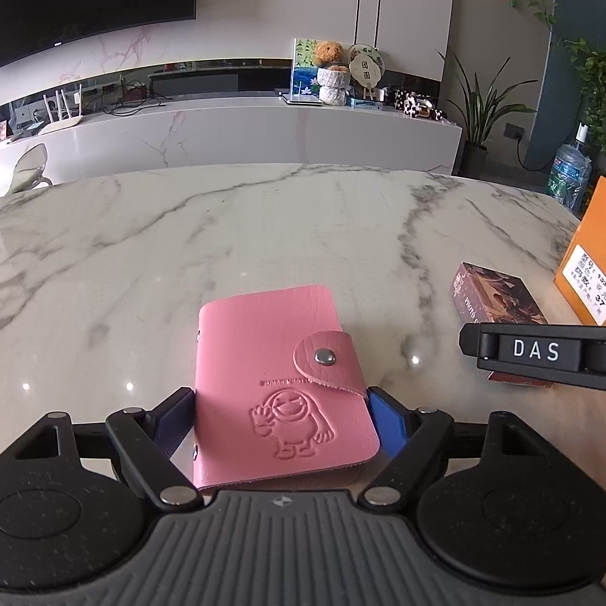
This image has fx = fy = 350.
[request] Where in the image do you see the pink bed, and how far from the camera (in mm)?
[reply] I can't answer that: there isn't a pink bed in the photo.
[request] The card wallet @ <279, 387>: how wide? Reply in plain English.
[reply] Best guess: 68 mm.
